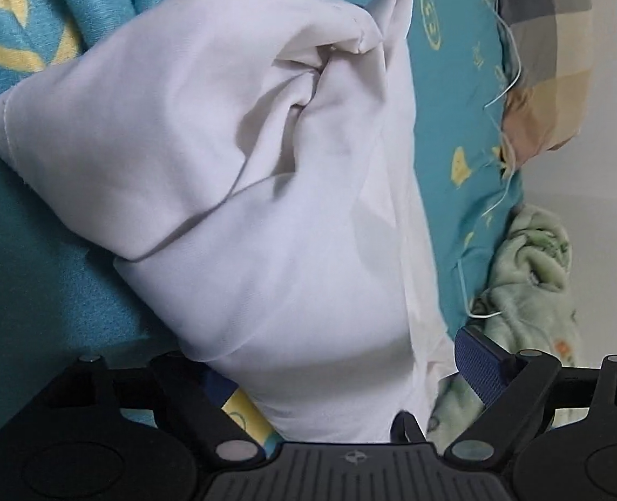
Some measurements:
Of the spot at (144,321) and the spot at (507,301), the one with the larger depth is the spot at (507,301).
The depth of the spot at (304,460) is six centimetres.
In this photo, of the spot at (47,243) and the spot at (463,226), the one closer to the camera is the spot at (47,243).
